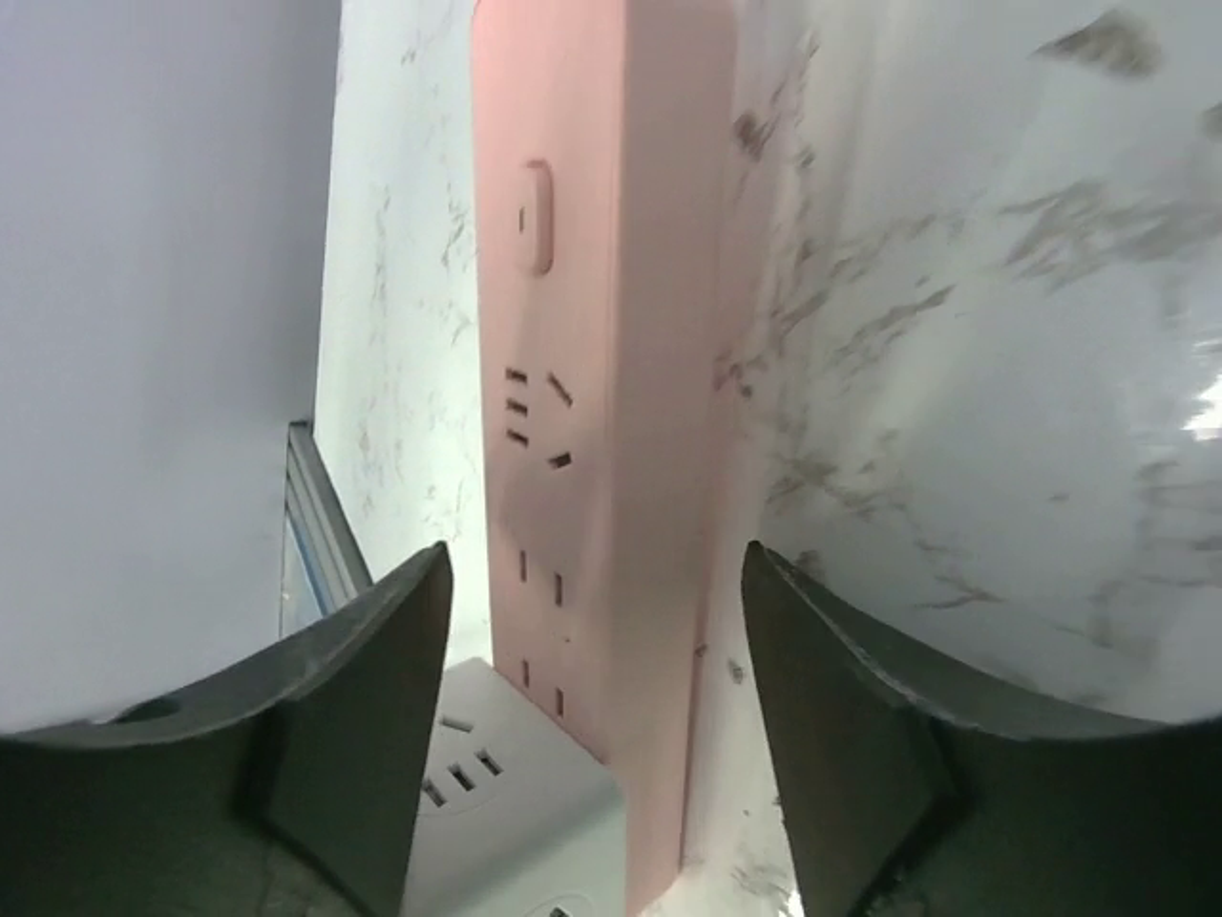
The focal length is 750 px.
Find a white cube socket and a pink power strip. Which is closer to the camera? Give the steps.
White cube socket: at (506, 805), depth ≈ 13.9 cm
Pink power strip: at (611, 287), depth ≈ 11.6 cm
Comparison: 11.6 < 13.9
Closer to the camera: pink power strip
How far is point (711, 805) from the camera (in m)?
0.175
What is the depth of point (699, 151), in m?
0.117
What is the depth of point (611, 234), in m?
0.112
